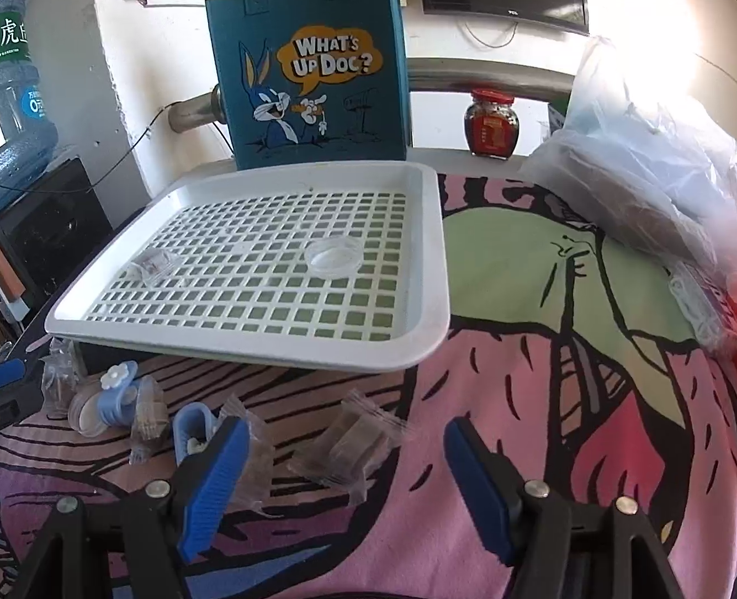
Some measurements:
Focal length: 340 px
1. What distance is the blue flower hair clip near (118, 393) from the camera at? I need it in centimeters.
15.1 cm, roughly.
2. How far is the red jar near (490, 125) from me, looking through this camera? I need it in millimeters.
I'd say 418 mm.
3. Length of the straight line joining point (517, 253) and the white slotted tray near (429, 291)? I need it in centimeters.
Approximately 12.6 cm.
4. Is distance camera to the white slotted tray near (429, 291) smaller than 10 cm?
No.
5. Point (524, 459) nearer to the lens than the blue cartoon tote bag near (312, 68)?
Yes.
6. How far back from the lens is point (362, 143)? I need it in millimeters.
433 mm or so.
